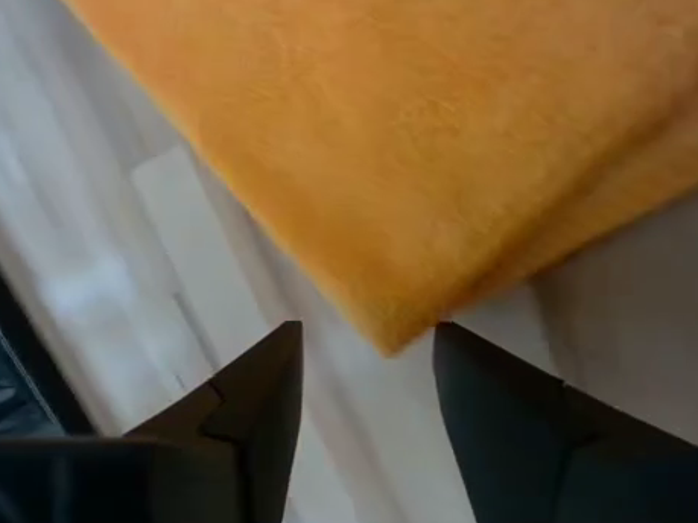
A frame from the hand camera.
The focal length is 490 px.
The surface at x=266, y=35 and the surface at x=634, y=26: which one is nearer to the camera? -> surface at x=634, y=26
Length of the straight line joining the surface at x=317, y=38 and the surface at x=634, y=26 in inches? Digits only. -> 2.3
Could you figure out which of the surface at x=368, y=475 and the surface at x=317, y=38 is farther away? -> surface at x=368, y=475
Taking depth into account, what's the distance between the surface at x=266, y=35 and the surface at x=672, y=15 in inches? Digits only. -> 3.1
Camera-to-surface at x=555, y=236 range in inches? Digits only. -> 3.7
